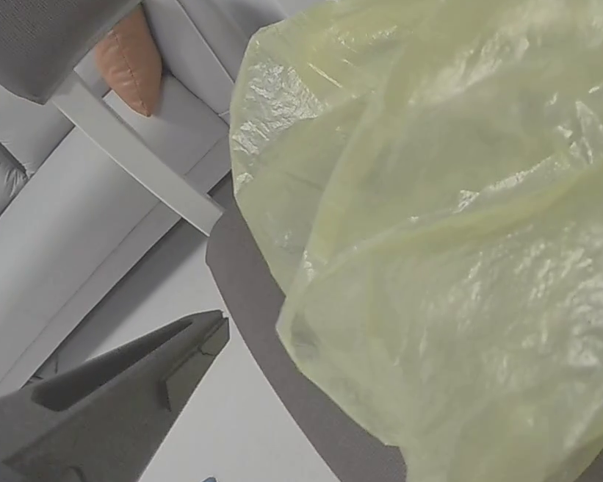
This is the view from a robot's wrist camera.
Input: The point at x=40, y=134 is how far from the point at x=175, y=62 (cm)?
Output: Around 70.8cm.
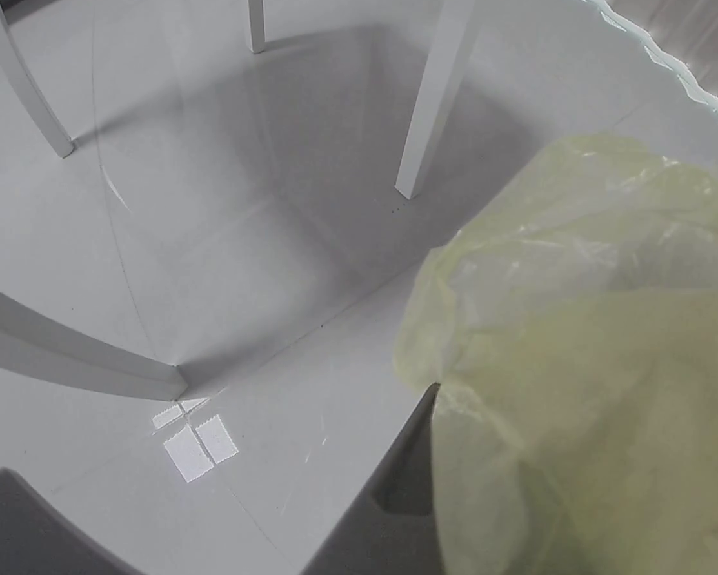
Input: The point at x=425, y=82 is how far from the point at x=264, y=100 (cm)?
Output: Around 29.2cm.
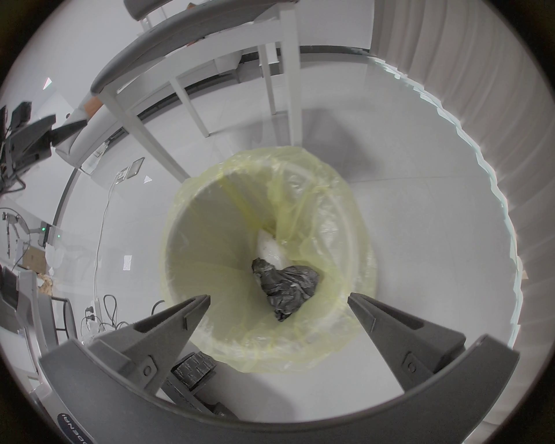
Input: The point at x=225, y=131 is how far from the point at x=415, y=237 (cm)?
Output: Around 83.0cm.
